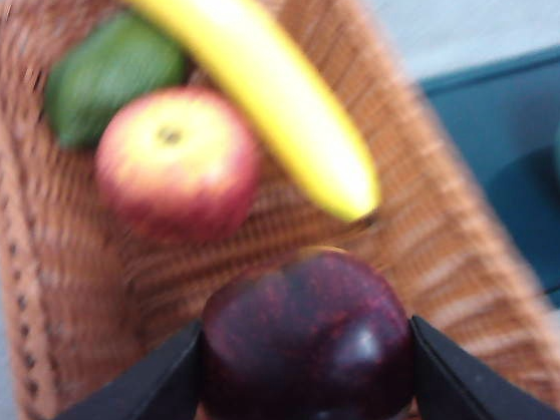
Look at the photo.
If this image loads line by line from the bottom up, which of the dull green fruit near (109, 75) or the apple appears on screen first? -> the apple
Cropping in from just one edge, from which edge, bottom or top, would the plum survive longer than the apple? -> top
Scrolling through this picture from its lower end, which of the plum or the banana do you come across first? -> the plum
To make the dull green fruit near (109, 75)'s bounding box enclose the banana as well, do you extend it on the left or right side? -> right
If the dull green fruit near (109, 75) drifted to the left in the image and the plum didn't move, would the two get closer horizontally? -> no
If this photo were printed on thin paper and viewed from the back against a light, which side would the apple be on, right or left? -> right
